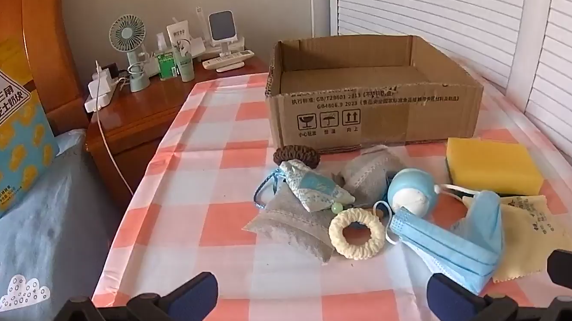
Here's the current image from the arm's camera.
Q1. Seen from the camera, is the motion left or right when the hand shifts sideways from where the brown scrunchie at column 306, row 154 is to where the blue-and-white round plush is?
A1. Right

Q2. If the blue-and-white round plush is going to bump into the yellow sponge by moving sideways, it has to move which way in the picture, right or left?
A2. Right

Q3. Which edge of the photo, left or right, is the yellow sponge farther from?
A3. Left

